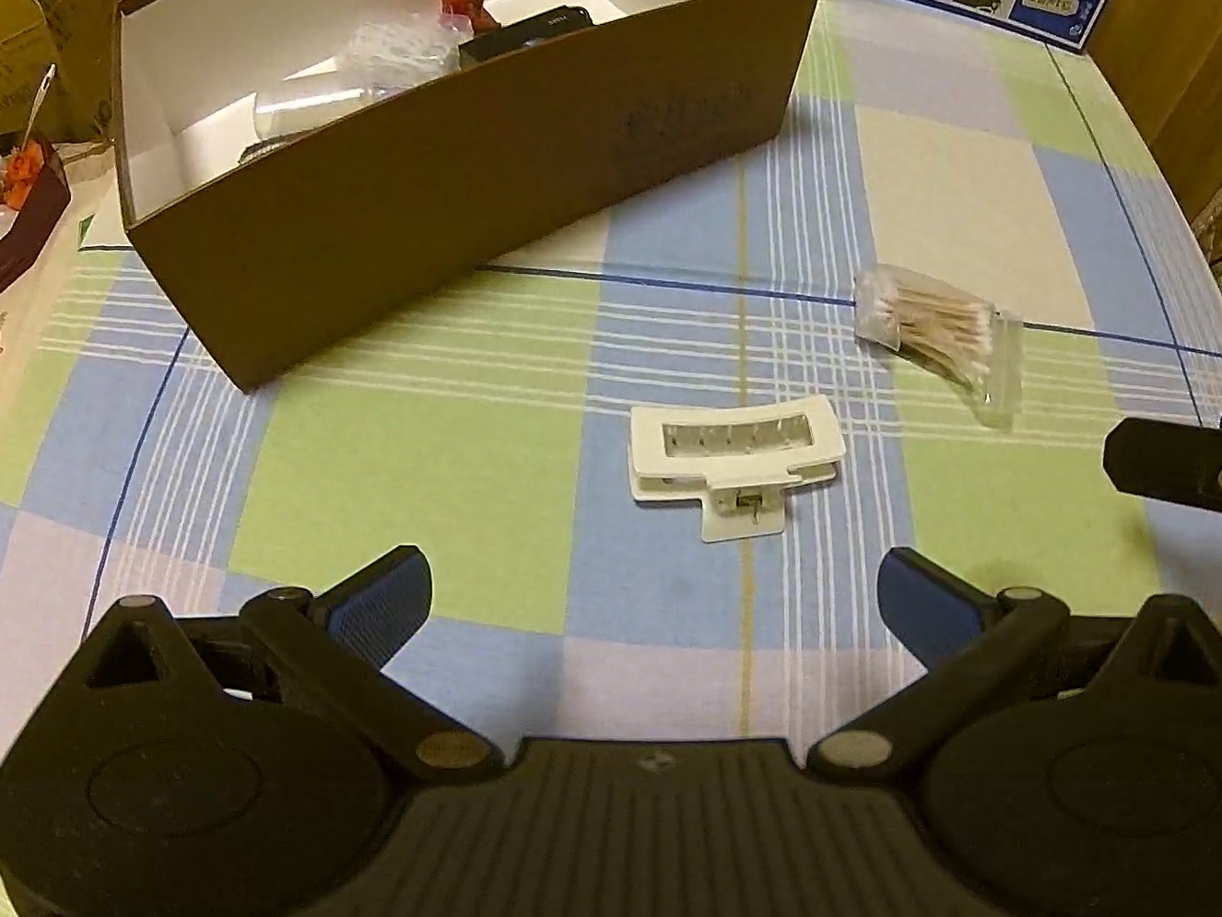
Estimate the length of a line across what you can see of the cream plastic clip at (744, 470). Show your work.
True size ≈ 8.3 cm
Opposite edges: (630, 478), (835, 464)
Size in pixels = √((835 - 630)² + (478 - 464)²) = 205 px
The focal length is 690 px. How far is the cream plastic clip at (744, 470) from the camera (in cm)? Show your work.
Distance = focal length × true size / size in pixels = 690 × 8.3 / 205 = 27.9 cm
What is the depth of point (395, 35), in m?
0.393
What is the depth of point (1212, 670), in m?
0.061
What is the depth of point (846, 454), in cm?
30.1
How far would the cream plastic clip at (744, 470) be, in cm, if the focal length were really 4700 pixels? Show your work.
Distance = focal length × true size / size in pixels = 4700 × 8.3 / 205 = 190.3 cm
